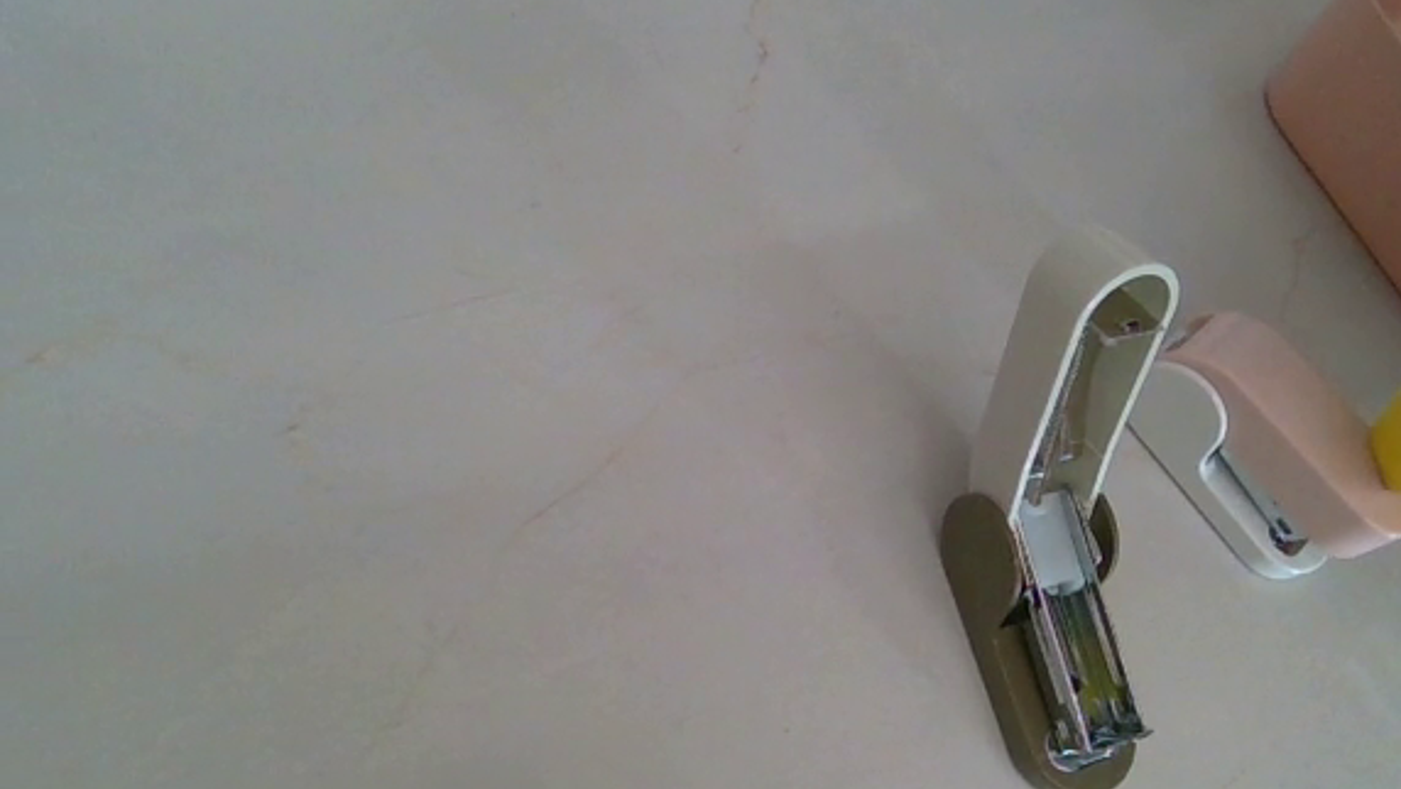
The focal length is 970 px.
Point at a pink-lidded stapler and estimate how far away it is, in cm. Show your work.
Location: (1238, 417)
Edge pixels: (1177, 343), (1356, 555)
Span in pixels = sqrt((1356 - 1177)^2 + (555 - 343)^2) = 277 px
Actual span: about 6.2 cm
Distance = focal length * actual span / span in pixels = 970 * 6.2 / 277 = 21.7 cm
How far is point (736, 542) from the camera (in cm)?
19.6
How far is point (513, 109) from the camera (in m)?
0.21
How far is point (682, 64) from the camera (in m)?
0.23
